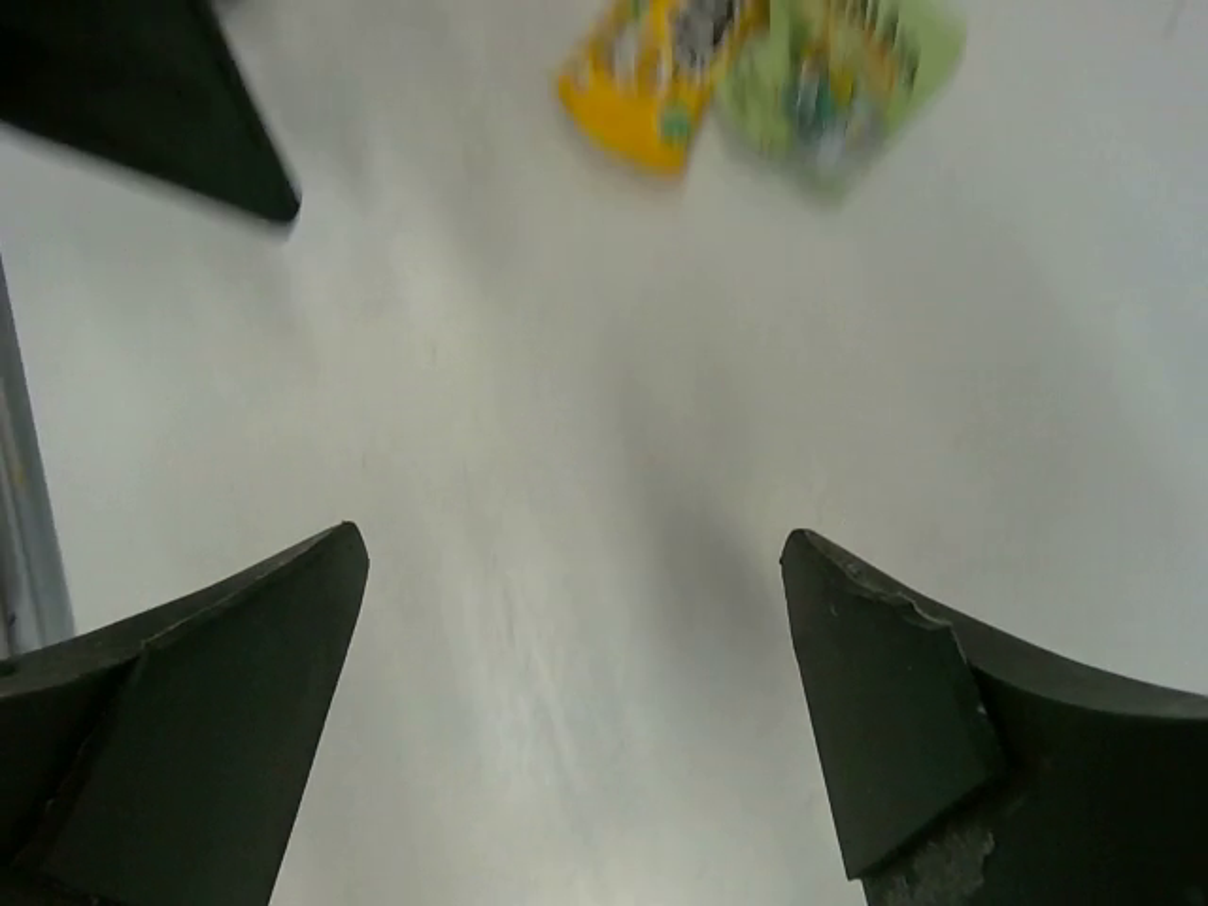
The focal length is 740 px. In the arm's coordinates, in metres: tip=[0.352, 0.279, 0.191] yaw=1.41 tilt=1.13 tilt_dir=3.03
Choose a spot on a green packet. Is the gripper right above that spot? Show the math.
Green packet: at (820, 89)
Going straight down, the gripper lands at: (624, 597)
Gap right in the image ~ 0.083 m
Gap up in the image ~ 0.205 m
Image right, in the arm's axes = (cos(yaw), sin(yaw)) = (cos(1.41), sin(1.41)) = (0.160, 0.987)
Image up, in the arm's axes = (-sin(yaw), cos(yaw)) = (-0.987, 0.160)
Move = gap right * image right + gap up * image up = 0.083 * (0.160, 0.987) + 0.205 * (-0.987, 0.160) = (-0.189, 0.115) m
New position = tip + move = (0.352, 0.279) + (-0.189, 0.115) = (0.163, 0.394) m
Distance to move = sqrt((-0.189)**2 + 0.115**2) = 0.221 m
Lined up (within 0.02 m)? 0.221 >= 0.02, so no
